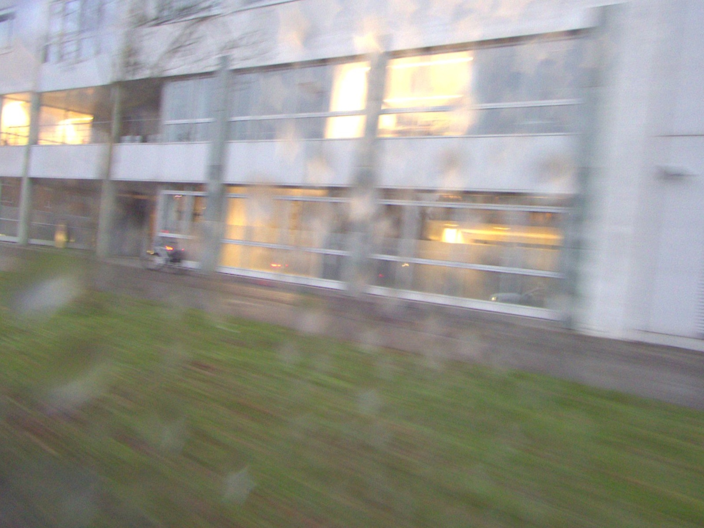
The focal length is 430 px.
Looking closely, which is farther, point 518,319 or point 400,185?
point 400,185

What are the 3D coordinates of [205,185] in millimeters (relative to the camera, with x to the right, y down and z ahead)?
(-4883, -2518, 14862)

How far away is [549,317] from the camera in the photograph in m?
9.76

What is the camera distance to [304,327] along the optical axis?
665 cm

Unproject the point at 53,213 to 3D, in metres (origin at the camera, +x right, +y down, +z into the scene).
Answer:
(-16.83, -2.73, 25.43)

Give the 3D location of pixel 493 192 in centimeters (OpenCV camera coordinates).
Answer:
(339, -165, 1031)

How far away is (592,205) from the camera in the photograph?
9.13 meters

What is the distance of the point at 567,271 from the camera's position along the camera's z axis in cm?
933

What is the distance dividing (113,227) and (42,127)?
872cm

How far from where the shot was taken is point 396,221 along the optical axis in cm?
1732

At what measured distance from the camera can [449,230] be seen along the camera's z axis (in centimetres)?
1982

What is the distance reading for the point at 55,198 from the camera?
25.5 meters

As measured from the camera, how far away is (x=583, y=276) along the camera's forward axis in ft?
30.0

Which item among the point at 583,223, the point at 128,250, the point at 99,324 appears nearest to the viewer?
the point at 99,324

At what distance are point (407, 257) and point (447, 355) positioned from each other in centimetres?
591

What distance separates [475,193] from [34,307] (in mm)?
9087

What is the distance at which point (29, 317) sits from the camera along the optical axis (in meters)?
6.31

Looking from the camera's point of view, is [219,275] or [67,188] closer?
[219,275]

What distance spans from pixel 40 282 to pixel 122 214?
1138cm

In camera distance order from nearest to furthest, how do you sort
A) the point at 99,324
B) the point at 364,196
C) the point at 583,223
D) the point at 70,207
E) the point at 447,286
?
the point at 99,324, the point at 583,223, the point at 447,286, the point at 364,196, the point at 70,207

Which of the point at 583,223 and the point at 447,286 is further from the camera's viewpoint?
the point at 447,286

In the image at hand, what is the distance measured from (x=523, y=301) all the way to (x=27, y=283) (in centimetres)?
1057

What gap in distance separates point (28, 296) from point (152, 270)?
7489 mm
